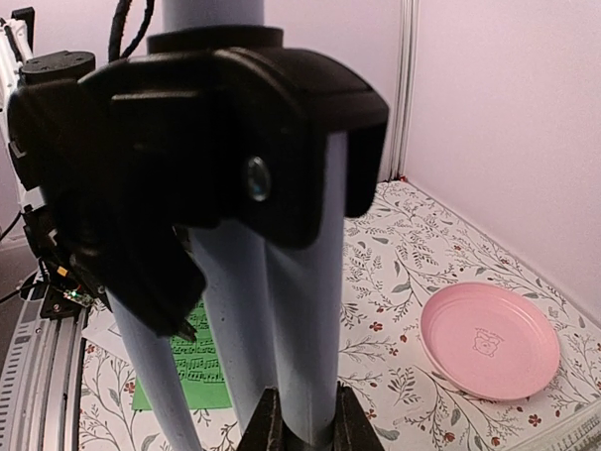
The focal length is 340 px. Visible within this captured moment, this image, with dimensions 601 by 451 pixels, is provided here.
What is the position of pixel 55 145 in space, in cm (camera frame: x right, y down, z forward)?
(-3.9, -1.3, 4.3)

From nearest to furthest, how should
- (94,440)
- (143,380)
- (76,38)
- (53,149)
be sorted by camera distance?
(53,149), (143,380), (94,440), (76,38)

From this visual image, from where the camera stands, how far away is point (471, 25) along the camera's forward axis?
0.537 m

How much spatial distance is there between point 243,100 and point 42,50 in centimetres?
71.8

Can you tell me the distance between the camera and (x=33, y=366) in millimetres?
322

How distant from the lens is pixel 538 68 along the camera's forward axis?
0.434 m

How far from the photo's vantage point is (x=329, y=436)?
0.066m

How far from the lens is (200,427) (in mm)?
292

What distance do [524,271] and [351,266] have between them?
1.027ft

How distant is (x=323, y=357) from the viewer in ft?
0.205

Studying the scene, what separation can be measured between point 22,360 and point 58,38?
1.847ft

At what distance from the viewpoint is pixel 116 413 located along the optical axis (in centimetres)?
29.2

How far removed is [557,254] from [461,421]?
0.367m

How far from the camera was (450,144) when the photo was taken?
2.235ft

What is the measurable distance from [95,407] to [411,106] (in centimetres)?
86.5

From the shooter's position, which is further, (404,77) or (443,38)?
(404,77)

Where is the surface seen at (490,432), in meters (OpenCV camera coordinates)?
(0.199, 0.218, 0.270)

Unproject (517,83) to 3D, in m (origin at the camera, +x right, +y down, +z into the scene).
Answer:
(0.388, -0.256, 0.484)

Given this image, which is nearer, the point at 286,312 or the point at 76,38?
the point at 286,312

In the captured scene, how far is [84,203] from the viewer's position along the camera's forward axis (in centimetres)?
4.7

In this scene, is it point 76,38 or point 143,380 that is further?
point 76,38

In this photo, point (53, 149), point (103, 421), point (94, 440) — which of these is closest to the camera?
point (53, 149)

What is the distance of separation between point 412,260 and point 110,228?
54.0cm
